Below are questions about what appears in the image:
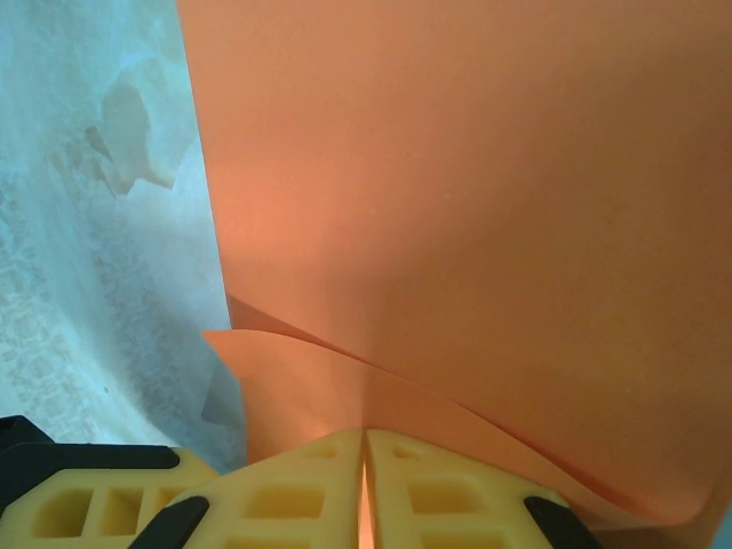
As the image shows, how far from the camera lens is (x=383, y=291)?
75 millimetres

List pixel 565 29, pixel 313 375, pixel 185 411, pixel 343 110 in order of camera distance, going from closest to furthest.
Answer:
pixel 565 29, pixel 343 110, pixel 313 375, pixel 185 411

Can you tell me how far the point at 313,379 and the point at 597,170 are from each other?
0.219ft

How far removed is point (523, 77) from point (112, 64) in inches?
4.14

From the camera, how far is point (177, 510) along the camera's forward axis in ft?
0.198

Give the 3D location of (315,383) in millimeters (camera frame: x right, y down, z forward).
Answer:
(-11, 22, 95)

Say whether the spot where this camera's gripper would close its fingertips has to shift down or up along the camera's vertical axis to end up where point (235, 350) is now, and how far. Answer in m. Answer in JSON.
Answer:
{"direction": "up", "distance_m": 0.018}

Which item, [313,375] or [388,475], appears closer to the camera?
[388,475]

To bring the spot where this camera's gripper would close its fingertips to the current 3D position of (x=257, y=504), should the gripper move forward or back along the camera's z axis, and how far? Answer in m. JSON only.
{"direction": "back", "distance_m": 0.026}

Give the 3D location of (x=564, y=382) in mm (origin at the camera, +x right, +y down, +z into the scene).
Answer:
(27, 14, 61)

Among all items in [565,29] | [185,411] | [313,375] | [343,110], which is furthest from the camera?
[185,411]

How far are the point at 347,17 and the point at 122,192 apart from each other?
9.5 centimetres

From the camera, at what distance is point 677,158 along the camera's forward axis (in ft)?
0.149

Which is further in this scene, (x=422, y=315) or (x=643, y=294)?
(x=422, y=315)

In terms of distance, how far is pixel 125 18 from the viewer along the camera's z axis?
0.101 meters

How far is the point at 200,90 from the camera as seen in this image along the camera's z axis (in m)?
0.089

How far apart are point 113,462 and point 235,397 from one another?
3.2cm

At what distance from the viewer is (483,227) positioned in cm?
6.1

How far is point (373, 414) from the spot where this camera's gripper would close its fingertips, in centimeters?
1.1

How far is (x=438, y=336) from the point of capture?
72 mm

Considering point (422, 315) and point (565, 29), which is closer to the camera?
point (565, 29)

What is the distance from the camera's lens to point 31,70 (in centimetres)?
14.3

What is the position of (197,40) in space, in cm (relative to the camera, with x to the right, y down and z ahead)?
(-3.2, -4.6, 8.5)

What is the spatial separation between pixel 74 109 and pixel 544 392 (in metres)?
0.147

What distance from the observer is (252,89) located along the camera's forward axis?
7.9 cm

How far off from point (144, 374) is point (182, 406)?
0.081 feet

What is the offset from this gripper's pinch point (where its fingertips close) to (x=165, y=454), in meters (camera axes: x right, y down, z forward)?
(-0.049, 0.007, 0.015)
